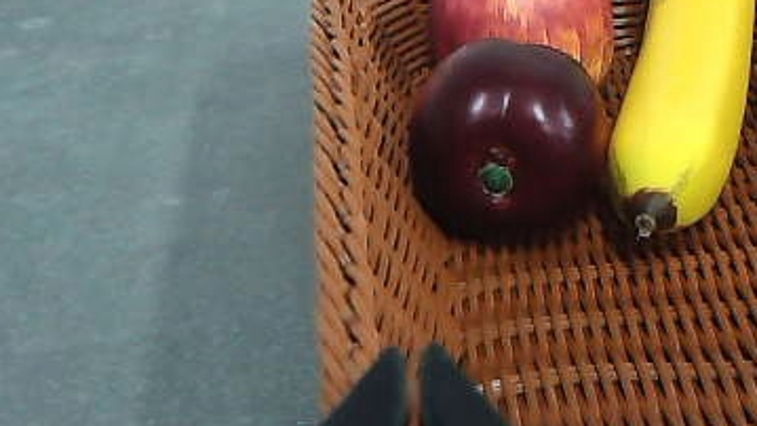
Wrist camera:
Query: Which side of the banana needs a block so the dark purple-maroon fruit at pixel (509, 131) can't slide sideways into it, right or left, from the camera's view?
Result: left
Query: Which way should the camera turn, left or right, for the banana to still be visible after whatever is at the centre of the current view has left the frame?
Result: right
